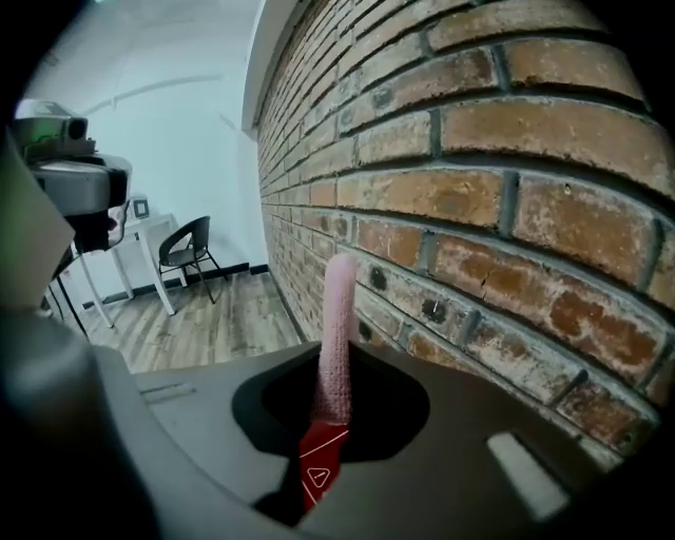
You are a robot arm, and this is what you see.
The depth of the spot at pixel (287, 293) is 94.3 centimeters.
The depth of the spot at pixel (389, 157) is 15.9 centimeters.
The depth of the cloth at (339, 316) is 9.9 centimeters.
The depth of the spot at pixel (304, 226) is 43.8 centimeters.
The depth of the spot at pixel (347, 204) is 24.8 centimeters.
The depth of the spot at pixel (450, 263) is 13.0 centimeters.
